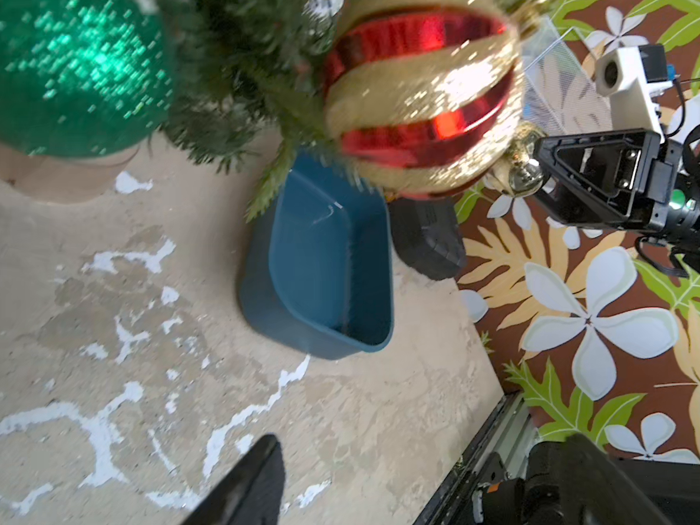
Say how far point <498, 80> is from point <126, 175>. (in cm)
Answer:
34.3 cm.
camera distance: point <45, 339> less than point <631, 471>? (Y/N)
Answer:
Y.
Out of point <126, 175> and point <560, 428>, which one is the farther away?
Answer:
Point <560, 428>.
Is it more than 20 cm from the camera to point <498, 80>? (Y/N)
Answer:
N.
